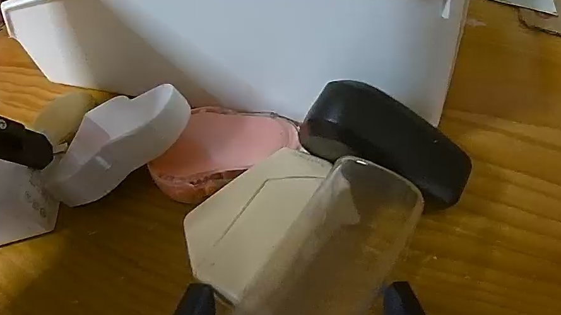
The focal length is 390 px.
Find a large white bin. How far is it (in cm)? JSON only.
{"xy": [245, 48], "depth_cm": 14.7}
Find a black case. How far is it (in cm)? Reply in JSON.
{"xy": [383, 148], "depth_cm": 12.0}
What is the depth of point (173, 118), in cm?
14.5
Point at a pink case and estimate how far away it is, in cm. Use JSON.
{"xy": [219, 155], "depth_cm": 16.2}
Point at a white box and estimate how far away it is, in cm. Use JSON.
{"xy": [4, 211], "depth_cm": 14.9}
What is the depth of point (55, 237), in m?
0.168
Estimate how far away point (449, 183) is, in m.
0.125
